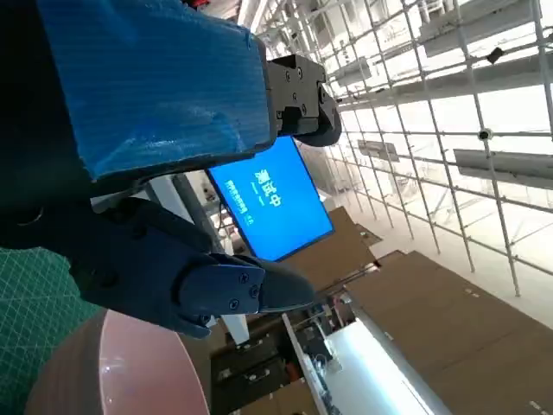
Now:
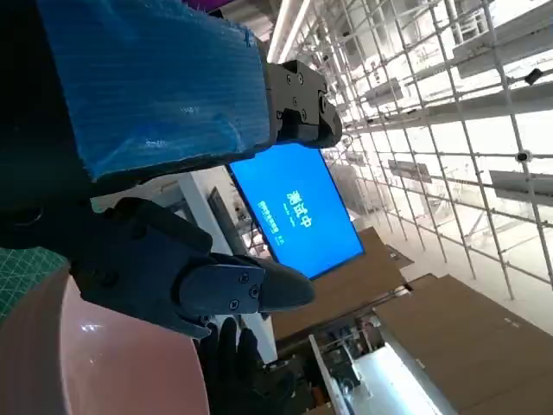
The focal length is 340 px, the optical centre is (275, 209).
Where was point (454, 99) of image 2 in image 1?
[421, 78]
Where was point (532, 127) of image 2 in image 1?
[493, 106]
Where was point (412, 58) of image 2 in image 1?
[380, 36]
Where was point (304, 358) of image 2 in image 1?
[277, 336]
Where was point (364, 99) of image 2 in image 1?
[333, 79]
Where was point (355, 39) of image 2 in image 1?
[324, 15]
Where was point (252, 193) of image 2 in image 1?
[220, 174]
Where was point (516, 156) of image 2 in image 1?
[478, 134]
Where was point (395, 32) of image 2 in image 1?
[363, 9]
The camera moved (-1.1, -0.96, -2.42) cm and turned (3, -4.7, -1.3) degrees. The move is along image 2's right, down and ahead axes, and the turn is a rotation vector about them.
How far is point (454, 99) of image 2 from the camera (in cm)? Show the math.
Same point in image 1: (421, 78)
Lens distortion: small
With the camera's turn undone = (421, 78) rotated by (-3, 4.7, 1.3) degrees = (455, 97)
Parallax in y = 97 - 99 = -2 px, too small to triangulate
Depth ~ 285.2 cm
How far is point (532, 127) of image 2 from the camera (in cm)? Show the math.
Same point in image 1: (493, 106)
Lens distortion: small
With the camera's turn undone = (493, 106) rotated by (-3, 4.7, 1.3) degrees = (533, 125)
Parallax in y = 125 - 127 = -2 px, too small to triangulate
Depth ~ 230.1 cm
